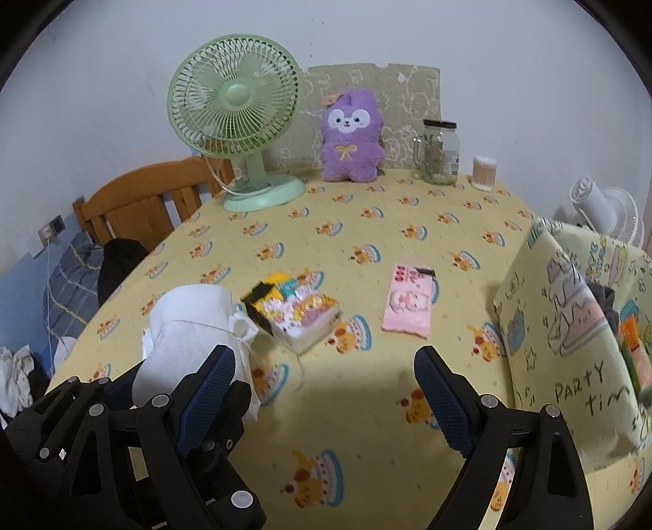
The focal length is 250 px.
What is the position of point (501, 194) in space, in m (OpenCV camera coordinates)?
(0.391, -0.191, 0.427)

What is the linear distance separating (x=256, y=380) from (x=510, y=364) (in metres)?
0.19

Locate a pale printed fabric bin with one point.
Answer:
(571, 326)

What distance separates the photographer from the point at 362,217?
1.187 feet

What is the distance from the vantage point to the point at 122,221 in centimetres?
75.8

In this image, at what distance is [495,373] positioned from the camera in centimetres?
14.9

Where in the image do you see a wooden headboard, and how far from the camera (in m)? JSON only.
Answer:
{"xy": [143, 196], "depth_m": 0.676}

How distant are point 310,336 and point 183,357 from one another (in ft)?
0.32

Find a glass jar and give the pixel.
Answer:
(442, 151)

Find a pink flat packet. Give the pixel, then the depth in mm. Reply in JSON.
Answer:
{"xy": [410, 304], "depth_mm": 205}

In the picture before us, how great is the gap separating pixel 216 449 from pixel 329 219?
13.31 inches

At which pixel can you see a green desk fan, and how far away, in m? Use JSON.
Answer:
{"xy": [236, 118], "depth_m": 0.303}

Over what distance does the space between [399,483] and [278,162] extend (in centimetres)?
68.4

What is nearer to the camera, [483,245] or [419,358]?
[419,358]

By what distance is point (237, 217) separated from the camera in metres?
0.42

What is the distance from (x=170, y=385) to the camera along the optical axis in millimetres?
101

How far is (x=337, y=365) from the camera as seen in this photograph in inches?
7.01

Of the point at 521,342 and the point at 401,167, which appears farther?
the point at 401,167

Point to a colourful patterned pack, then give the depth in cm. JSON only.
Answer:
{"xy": [294, 314], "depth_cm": 19.0}

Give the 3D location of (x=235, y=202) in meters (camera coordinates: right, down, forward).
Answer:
(-0.171, -0.152, 0.447)

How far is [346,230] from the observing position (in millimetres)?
338

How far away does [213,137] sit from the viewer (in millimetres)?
310

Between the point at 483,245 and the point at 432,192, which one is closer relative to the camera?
the point at 483,245
